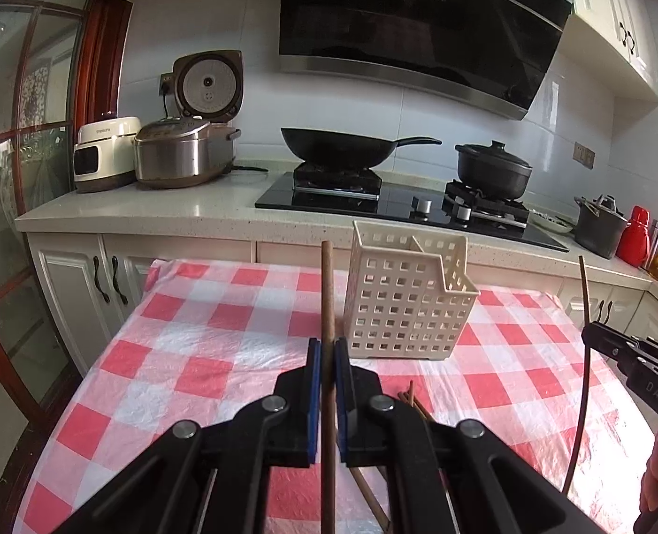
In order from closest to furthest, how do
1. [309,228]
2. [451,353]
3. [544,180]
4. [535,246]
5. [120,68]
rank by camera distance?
1. [451,353]
2. [309,228]
3. [535,246]
4. [120,68]
5. [544,180]

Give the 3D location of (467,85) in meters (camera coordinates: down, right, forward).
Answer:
(-0.620, 0.468, 0.759)

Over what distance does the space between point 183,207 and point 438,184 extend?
87.6 cm

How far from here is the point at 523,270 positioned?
534 mm

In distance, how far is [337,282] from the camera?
1.647ft

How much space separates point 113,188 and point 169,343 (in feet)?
2.20

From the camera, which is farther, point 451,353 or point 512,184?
point 512,184

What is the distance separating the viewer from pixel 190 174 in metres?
0.66

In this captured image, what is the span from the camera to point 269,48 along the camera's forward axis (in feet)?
2.62

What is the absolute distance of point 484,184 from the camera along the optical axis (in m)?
0.69

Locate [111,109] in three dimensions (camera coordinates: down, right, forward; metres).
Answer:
(-0.664, -0.897, 0.816)

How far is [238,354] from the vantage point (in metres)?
0.32

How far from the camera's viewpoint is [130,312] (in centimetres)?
59.9

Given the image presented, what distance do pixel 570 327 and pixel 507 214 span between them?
1.285ft

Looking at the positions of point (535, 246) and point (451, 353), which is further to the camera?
point (535, 246)

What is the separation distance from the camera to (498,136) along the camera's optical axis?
0.94 m

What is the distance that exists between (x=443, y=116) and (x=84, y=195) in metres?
1.25

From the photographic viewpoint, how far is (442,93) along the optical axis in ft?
2.67

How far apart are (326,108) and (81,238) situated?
0.86m

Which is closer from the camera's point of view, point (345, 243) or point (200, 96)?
point (345, 243)

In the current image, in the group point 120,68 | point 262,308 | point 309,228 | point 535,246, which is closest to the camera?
point 262,308

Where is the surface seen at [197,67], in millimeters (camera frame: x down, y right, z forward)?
(-663, -431, 716)

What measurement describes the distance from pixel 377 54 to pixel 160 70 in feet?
2.71
